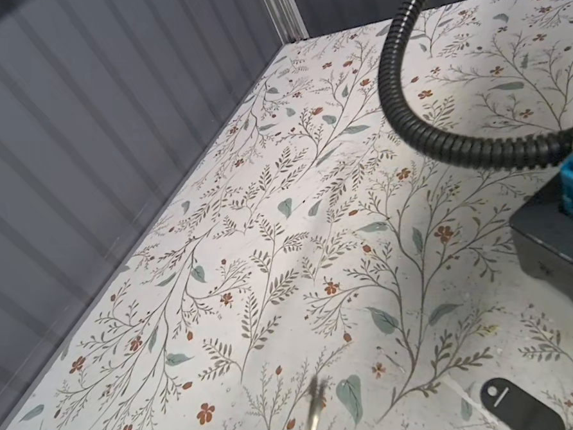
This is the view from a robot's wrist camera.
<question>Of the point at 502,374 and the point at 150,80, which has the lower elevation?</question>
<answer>The point at 502,374.</answer>
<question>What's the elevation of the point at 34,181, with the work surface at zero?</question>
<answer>Roughly 13.0 centimeters.</answer>
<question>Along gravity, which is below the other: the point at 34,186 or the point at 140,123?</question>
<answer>The point at 140,123.</answer>
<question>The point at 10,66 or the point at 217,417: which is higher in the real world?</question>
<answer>The point at 10,66.</answer>
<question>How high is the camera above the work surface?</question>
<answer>Roughly 28.8 centimeters.</answer>
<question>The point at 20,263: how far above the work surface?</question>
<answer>Roughly 8.0 centimeters.</answer>
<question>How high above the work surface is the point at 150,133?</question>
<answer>Roughly 6.5 centimeters.</answer>
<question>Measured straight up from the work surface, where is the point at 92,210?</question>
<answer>Roughly 5.7 centimeters.</answer>
